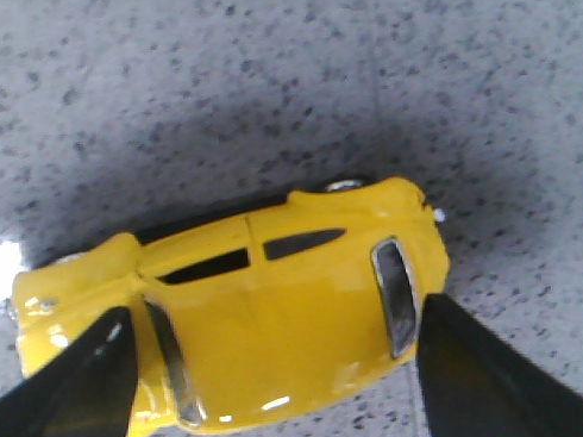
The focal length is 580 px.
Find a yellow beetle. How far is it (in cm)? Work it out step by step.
Location: (270, 311)
Edge pixels: (214, 221), (263, 423)
Size in pixels = √((263 − 214)² + (423 − 221)²) = 208 px
Actual size ≈ 4.2 cm
Depth = focal length × actual size / size in pixels = 580 × 4.2 / 208 = 11.7 cm
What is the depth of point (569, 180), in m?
0.166
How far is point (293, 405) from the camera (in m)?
0.115
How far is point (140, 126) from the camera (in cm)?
14.7
